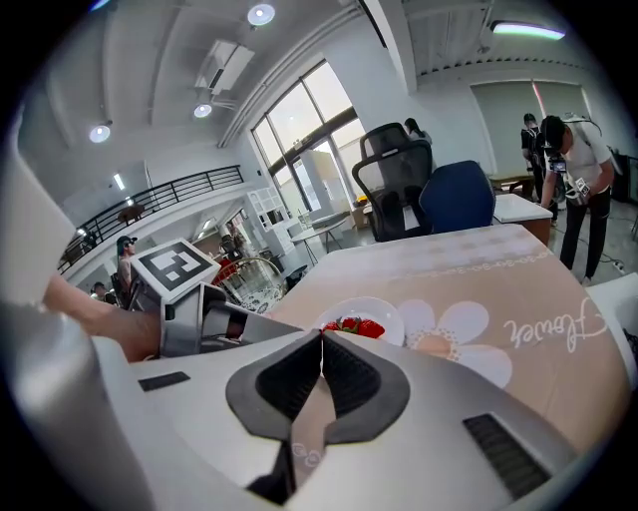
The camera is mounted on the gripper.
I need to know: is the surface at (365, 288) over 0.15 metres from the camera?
yes
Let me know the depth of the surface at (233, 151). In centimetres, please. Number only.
463.9
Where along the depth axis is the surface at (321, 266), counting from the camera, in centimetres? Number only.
49.8
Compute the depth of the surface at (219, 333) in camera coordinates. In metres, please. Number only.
0.107
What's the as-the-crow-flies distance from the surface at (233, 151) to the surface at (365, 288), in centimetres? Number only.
694.6
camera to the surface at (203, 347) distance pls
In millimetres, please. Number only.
91
